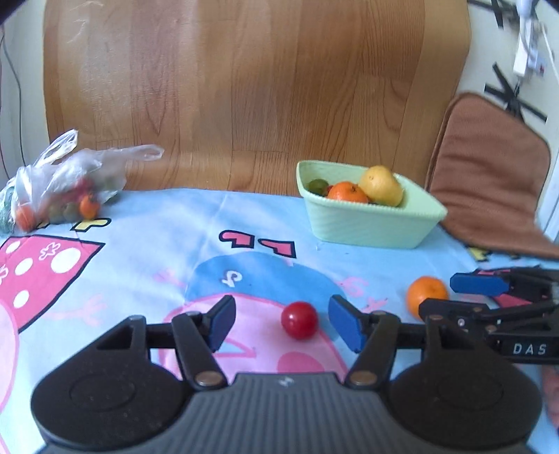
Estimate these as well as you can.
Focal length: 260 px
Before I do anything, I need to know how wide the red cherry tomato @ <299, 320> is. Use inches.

Probably around 1.0 in.

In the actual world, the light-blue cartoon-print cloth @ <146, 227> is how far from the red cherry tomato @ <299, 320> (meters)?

roughly 0.206 m

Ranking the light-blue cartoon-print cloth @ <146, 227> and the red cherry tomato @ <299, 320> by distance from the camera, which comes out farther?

It would be the light-blue cartoon-print cloth.

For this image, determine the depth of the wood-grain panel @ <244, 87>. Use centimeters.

It's 32.4 cm away.

